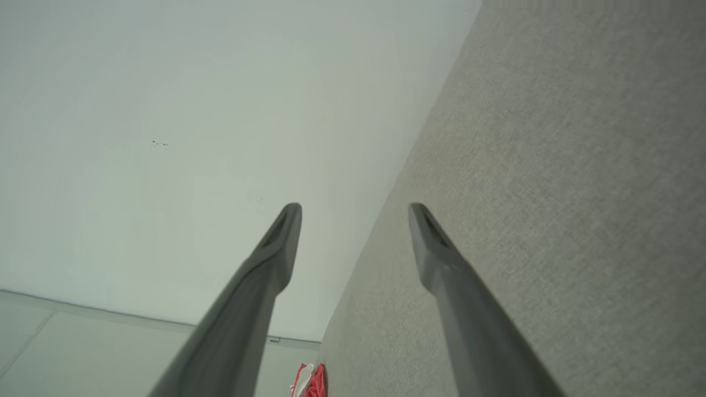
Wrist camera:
Prompt: Who is nearer to the camera, pixel (365, 113) or pixel (87, 264)?
Response: pixel (365, 113)

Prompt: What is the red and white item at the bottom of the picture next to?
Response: The grey textured surface

Prompt: How far is the point at pixel (314, 383) from where the picture was taken, in mm? Leave out the unit.
Response: 534

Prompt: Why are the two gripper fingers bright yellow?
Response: The gripper fingers aren't yellow; they are grey.

Prompt: Need depth of pixel (504, 338) from the camera. Measure in mm. Leave out the unit.
Response: 58

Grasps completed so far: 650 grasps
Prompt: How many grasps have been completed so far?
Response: 650 grasps

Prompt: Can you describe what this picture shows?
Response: Two grey gripper fingers are in front of a plain pale surface and a speckled grey surface, with a red and white item partly in view at the bottom.

